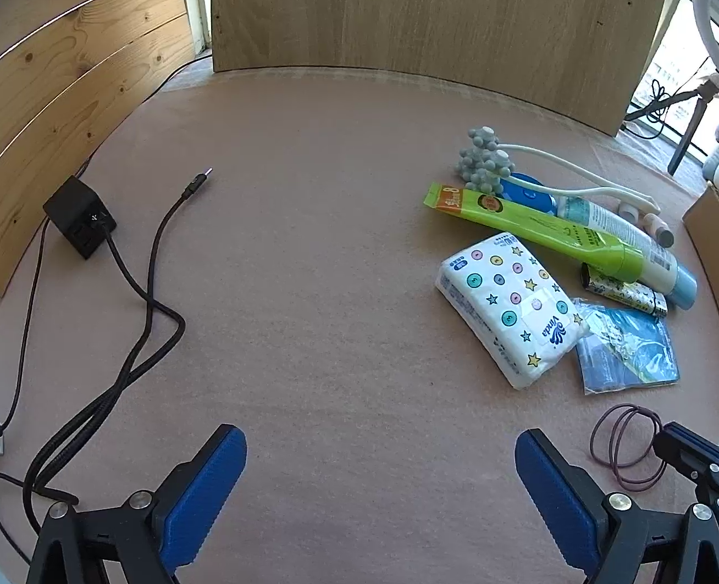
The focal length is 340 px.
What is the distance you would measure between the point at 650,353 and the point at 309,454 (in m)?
0.229

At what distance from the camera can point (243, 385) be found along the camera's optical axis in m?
0.158

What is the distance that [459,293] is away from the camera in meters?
0.167

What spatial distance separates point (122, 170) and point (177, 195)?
0.326 feet

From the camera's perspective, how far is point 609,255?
0.570 feet

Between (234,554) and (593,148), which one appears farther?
(593,148)

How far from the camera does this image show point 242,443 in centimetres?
10.4

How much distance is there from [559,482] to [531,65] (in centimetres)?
43.8

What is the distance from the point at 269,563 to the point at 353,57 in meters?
0.471

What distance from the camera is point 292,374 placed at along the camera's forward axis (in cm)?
16.2

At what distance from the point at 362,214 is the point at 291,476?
0.524ft

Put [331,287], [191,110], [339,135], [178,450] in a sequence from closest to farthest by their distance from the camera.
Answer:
1. [178,450]
2. [331,287]
3. [339,135]
4. [191,110]

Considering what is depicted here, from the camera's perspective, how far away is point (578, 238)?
0.185m

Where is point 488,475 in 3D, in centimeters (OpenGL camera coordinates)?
(6.2, -8.7, -13.7)

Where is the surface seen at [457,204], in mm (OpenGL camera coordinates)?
(57, 53, -191)

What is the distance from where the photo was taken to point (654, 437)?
5.45 inches

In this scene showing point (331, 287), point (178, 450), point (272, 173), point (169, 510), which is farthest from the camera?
point (272, 173)

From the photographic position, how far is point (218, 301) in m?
0.182

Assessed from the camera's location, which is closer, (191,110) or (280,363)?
(280,363)

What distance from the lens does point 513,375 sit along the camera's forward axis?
5.97 inches

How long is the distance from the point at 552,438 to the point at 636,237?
6.80 inches

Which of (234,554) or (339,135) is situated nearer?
(234,554)

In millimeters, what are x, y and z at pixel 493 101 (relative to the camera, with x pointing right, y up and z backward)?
(151, 229, -331)
